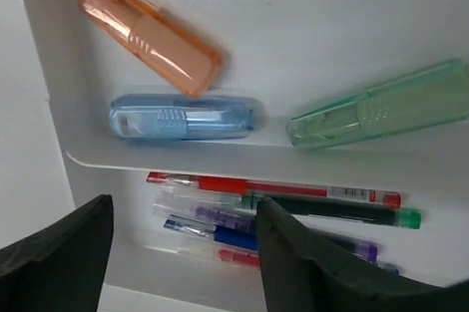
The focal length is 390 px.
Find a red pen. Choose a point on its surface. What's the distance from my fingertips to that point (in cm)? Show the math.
Where the fingertips would meet: pixel (182, 205), depth ≈ 14.9 cm
Red pen: pixel (392, 199), depth ≈ 21.0 cm
Ahead = object depth - fingertip depth = 21.0 - 14.9 = 6.1 cm
Right of the fingertips ≈ 11.1 cm
Down from the fingertips ≈ 0.5 cm
Distance = √(ahead² + right² + down²) = √(6.1² + 11.1² + 0.5²) = 12.7 cm
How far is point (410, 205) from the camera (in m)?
0.212
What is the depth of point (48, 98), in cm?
21.1
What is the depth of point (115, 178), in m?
0.272
